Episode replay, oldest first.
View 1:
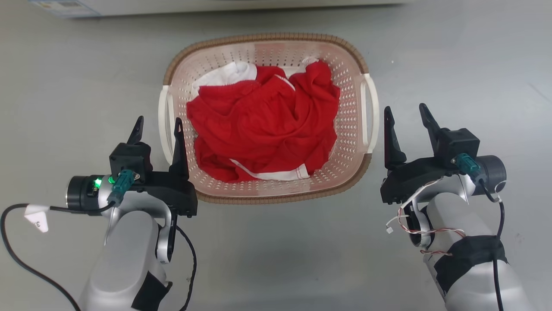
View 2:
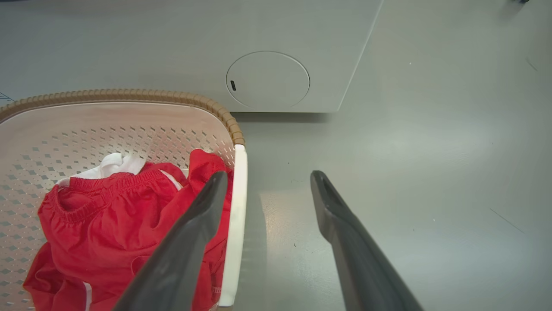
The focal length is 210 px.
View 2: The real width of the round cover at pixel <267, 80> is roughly 10.3 centimeters.
